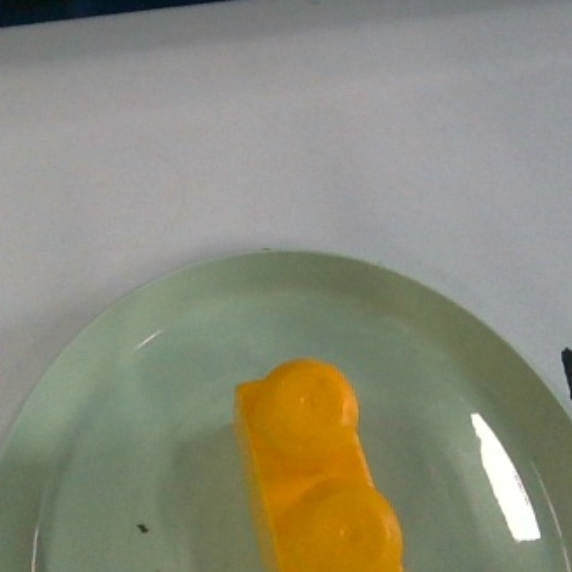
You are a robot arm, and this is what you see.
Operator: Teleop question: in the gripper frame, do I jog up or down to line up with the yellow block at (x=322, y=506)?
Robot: down
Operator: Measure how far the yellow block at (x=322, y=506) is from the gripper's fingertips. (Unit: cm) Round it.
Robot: 9
